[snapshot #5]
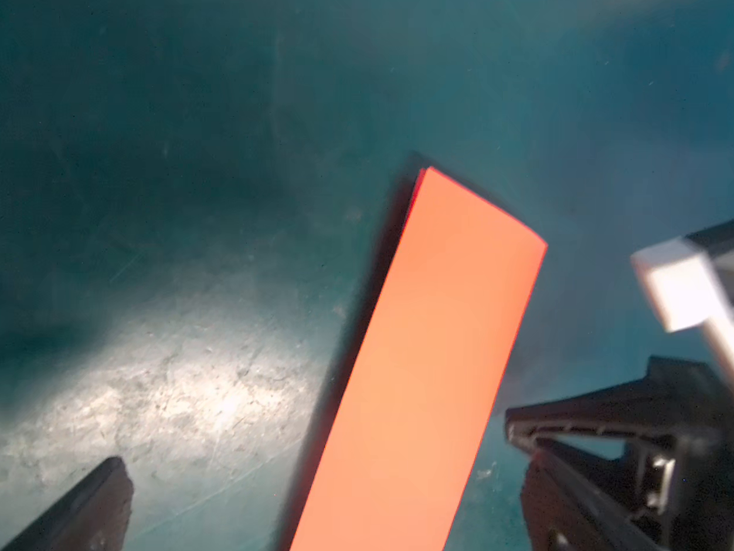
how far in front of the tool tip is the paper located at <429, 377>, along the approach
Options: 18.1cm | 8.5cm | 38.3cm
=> 8.5cm
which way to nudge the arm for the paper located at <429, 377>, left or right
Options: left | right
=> right
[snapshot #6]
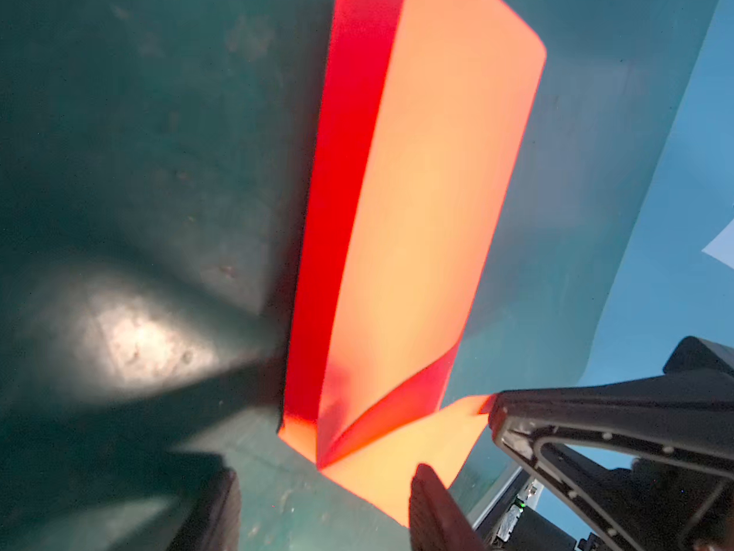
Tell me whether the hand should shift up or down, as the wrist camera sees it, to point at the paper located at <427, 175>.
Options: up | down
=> up
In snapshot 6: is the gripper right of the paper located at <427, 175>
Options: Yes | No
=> No
